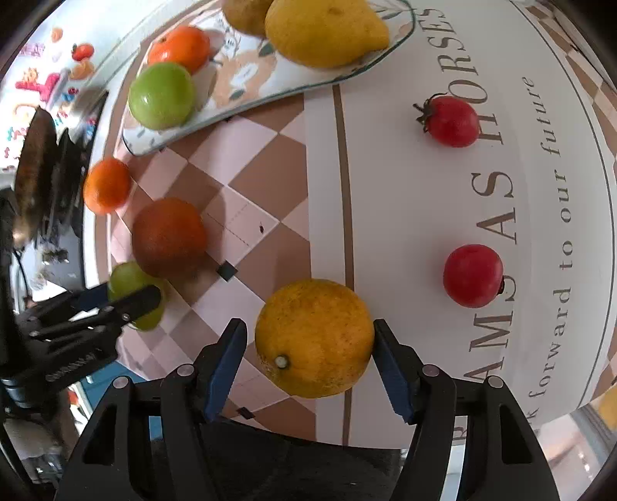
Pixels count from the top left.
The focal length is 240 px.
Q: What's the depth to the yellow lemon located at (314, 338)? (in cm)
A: 9.0 centimeters.
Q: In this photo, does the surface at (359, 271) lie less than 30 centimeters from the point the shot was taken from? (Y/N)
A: Y.
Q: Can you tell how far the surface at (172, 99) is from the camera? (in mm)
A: 118 millimeters.
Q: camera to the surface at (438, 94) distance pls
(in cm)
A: 10.2 centimeters.
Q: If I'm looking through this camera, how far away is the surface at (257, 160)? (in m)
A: 0.144 meters.
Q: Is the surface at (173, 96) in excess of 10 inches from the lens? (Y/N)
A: N.
